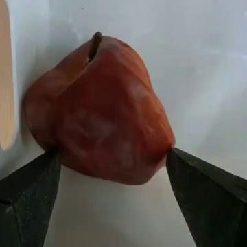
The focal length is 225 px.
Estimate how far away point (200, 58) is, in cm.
14.5
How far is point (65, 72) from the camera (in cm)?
11.4
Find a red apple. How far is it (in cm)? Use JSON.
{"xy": [102, 113], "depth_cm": 10.4}
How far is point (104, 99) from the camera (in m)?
0.10
